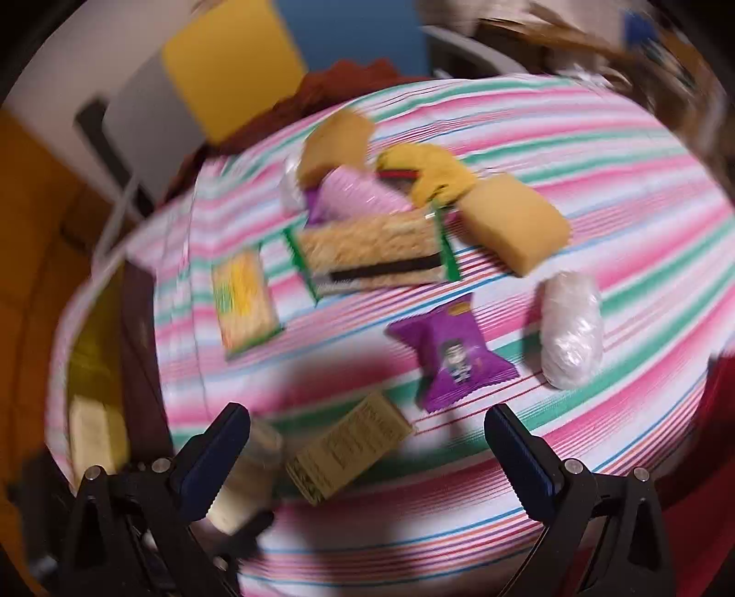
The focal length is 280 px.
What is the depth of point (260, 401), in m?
0.198
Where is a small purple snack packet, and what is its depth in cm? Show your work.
Location: (448, 340)
Opposite edges: (434, 309), (469, 393)
Apparent size = √((469 - 434)² + (393 - 309)²) = 91 px
Real size ≈ 5.1 cm
Distance from the camera = focal length × real size / apparent size = 280 × 5.1 / 91 = 15.7 cm
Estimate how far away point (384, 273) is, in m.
0.183
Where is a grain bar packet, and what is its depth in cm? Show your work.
Location: (391, 249)
Opposite edges: (303, 262), (448, 243)
Apparent size = √((448 - 303)² + (262 - 243)²) = 146 px
Real size ≈ 9.6 cm
Distance from the camera = focal length × real size / apparent size = 280 × 9.6 / 146 = 18.4 cm
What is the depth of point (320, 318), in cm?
21.1
